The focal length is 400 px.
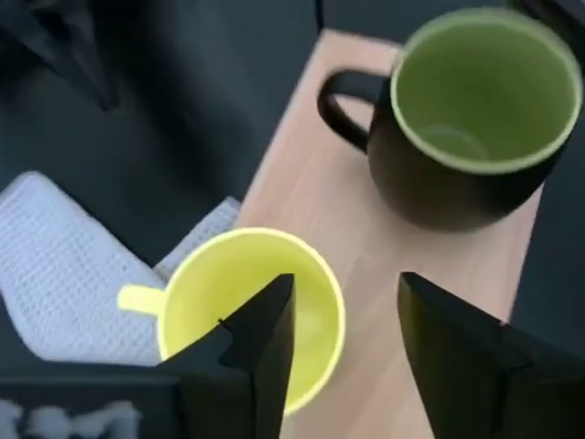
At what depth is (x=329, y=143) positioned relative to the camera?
0.999ft

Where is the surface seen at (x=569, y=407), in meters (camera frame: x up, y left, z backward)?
(-0.022, -0.032, -0.044)

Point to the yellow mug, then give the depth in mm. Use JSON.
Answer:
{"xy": [210, 288], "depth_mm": 208}

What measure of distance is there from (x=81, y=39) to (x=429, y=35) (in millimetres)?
215

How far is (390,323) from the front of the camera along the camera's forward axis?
256 mm

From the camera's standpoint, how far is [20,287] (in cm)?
33.1

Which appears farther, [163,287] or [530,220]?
[163,287]

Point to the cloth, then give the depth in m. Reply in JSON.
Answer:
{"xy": [51, 287], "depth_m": 0.327}

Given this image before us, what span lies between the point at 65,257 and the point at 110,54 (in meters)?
0.222

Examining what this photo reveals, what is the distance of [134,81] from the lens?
0.403 metres

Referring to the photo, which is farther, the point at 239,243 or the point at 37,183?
the point at 37,183

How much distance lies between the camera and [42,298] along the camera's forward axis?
32.5cm

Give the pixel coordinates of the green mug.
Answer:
(483, 116)

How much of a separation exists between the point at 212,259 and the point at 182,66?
0.275m

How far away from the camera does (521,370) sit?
5.6cm

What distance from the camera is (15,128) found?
0.404 m

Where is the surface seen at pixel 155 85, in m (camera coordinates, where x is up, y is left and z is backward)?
(0.133, 0.136, -0.397)

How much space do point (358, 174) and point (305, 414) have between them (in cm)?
16.7

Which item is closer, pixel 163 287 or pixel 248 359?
pixel 248 359

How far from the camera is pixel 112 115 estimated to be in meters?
0.393
